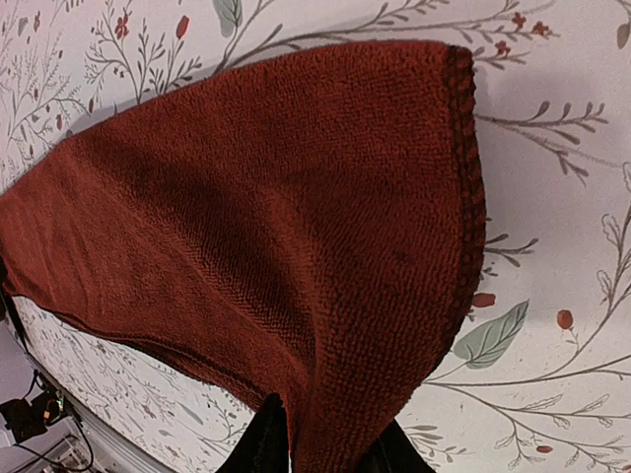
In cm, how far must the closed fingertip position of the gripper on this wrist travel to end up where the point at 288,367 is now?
4.1

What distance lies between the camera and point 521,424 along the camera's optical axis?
0.345 feet

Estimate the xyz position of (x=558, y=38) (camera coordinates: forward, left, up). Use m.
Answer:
(0.064, -0.066, 0.053)

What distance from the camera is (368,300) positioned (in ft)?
0.274

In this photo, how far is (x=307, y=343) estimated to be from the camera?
0.381 feet

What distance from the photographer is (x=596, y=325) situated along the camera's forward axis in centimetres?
8.2

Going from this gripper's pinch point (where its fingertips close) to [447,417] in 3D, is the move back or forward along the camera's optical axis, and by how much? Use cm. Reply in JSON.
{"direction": "forward", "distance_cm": 2.6}

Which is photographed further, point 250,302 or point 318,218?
point 250,302

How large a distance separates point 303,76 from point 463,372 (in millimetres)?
116

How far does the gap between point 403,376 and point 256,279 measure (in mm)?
66

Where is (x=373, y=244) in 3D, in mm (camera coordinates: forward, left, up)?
(90, -15, -3)

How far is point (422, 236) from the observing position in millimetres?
89

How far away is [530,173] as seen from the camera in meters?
0.081

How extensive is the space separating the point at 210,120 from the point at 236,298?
6.7 centimetres

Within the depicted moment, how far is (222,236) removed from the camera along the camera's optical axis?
0.409ft

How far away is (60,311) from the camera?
0.265m

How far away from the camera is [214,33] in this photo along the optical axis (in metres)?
0.107

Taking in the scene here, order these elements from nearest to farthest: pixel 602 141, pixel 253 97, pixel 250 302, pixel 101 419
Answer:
1. pixel 602 141
2. pixel 253 97
3. pixel 250 302
4. pixel 101 419

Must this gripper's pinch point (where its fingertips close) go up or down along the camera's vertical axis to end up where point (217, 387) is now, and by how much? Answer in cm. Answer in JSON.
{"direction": "down", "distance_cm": 3.9}

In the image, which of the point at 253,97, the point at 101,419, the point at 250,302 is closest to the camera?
the point at 253,97

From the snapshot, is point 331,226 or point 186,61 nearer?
point 331,226

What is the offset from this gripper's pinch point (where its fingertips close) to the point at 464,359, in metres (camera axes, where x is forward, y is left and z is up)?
(0.014, -0.052, 0.007)

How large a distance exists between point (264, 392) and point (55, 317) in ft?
1.058

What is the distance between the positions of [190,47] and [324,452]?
145mm

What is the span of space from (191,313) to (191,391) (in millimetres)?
81

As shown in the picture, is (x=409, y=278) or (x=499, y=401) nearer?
(x=409, y=278)

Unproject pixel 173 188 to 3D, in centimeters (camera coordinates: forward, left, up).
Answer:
(13.0, 5.9, 1.9)
